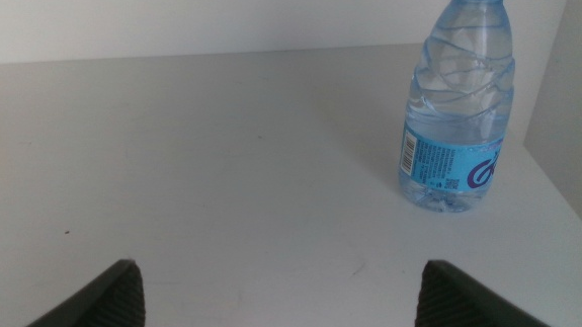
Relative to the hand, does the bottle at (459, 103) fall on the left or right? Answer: right
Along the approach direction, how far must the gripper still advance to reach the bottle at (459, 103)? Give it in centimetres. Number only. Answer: 18.2
